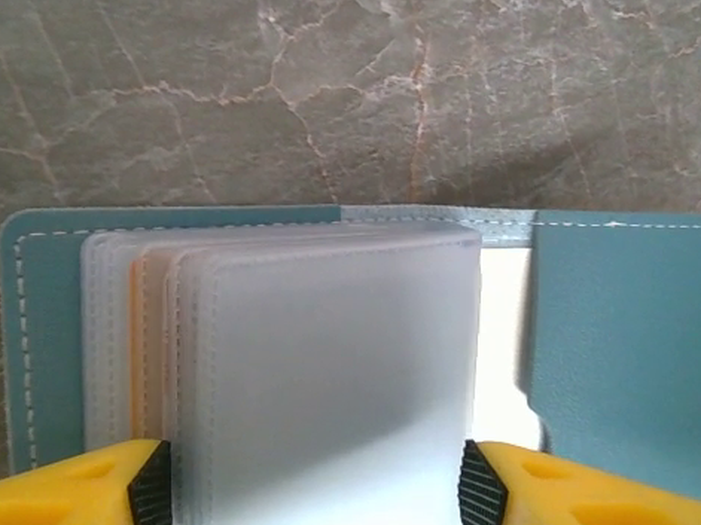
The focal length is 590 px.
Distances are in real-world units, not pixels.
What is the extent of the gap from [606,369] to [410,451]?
5.0cm

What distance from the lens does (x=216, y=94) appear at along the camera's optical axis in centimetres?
9.9

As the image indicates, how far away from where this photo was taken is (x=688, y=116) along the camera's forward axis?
6.54 inches

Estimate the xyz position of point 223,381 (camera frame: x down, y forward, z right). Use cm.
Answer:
(1.6, 7.8, -1.7)

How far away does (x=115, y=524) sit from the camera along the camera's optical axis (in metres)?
0.07

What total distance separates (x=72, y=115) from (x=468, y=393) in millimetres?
84

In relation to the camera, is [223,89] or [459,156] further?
[459,156]

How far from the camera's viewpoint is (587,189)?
15.1 cm

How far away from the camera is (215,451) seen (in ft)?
0.26

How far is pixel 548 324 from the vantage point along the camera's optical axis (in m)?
0.12

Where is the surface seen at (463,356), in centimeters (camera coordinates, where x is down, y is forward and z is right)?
(1.7, 10.8, 2.0)

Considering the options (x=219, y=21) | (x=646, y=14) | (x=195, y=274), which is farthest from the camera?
(x=646, y=14)

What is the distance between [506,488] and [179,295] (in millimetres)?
49

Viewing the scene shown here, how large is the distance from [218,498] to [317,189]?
58mm

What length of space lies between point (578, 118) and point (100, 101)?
0.360ft

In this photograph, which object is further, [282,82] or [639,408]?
[639,408]

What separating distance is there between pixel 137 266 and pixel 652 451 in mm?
114

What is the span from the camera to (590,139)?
148 mm

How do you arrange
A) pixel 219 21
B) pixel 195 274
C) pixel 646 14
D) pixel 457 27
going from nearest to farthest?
pixel 195 274 < pixel 219 21 < pixel 457 27 < pixel 646 14

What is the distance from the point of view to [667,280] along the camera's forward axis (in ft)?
0.41

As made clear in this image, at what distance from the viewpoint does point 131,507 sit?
0.07m

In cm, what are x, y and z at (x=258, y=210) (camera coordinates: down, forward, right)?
(-0.9, 10.5, -1.7)

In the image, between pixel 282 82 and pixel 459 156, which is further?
pixel 459 156
